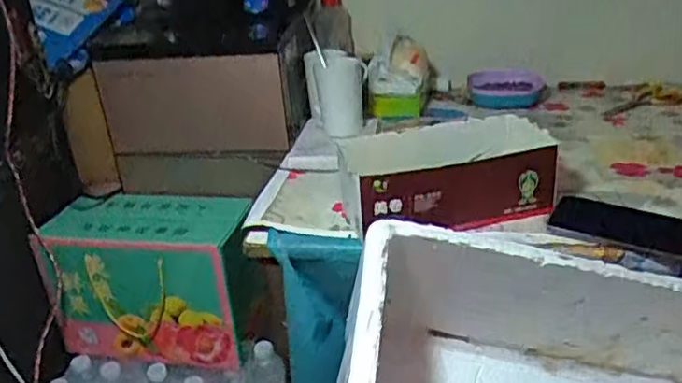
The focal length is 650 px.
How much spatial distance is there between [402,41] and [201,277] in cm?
50.0

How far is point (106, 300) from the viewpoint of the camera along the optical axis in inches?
40.72

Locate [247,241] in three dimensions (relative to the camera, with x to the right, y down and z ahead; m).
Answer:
(-0.117, 0.062, 0.811)

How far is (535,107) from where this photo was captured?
116.6 cm

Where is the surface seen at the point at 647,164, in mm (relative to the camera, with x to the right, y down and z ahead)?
(439, -38, 930)

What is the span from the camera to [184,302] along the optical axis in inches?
39.78

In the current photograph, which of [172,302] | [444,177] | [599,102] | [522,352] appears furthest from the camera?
[599,102]

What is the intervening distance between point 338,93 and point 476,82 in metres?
0.26

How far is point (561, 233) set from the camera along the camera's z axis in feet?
2.56

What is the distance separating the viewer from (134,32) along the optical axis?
3.904ft

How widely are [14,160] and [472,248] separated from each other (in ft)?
2.31

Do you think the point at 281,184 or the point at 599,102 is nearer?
the point at 281,184

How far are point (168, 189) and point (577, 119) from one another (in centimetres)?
70.6

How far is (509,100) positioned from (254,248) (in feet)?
1.99

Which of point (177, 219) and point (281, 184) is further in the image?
point (177, 219)

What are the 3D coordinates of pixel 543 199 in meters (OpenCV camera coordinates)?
(0.252, 0.010, 0.812)

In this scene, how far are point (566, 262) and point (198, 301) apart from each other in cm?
56.2

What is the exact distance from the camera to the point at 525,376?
0.81m

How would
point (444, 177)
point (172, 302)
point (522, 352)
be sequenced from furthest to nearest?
point (172, 302), point (522, 352), point (444, 177)

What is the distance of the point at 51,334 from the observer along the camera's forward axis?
1082 millimetres

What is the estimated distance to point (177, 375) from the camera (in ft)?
3.56

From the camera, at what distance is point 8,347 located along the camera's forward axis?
3.058 ft
